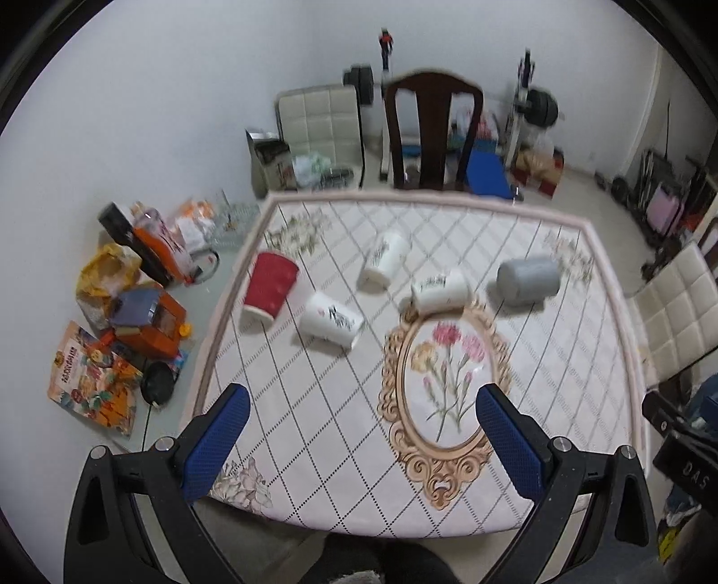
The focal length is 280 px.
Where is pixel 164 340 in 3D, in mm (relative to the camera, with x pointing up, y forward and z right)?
(-68, 423, -373)

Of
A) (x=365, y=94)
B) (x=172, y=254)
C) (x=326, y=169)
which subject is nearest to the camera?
(x=172, y=254)

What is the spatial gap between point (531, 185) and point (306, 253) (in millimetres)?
2020

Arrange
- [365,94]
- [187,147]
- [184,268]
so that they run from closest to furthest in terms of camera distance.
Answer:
[184,268]
[187,147]
[365,94]

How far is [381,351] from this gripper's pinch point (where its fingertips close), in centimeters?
30.9

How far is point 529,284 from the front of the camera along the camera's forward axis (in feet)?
1.306

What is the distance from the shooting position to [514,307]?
17.85 inches

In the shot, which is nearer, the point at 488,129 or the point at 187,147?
the point at 187,147

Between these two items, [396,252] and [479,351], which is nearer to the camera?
[479,351]

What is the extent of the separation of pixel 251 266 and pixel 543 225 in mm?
699

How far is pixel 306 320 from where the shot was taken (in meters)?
0.410

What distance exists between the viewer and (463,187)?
1.191 m

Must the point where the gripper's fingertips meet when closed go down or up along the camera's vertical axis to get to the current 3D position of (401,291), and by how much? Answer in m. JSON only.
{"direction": "up", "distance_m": 0.058}

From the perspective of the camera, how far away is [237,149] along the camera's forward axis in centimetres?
84.9

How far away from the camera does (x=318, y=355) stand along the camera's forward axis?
17.34 inches

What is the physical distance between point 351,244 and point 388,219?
0.358 ft

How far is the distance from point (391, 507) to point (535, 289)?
16.22 inches

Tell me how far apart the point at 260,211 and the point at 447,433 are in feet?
2.084

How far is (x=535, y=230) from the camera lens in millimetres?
549

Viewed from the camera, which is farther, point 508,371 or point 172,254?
point 172,254

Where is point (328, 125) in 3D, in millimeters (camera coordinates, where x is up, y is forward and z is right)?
(853, 1107, -153)

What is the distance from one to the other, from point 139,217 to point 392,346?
0.554m

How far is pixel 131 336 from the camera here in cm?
36.2

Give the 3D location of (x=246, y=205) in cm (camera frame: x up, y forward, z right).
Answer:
(25.6, 63.7, -29.4)

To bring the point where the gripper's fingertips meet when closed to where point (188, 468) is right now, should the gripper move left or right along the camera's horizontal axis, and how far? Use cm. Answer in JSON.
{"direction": "left", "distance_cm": 5.3}

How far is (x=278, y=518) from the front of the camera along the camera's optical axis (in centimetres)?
30.5

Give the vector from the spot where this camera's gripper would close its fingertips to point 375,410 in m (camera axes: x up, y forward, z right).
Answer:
(-0.122, 0.256, 0.022)
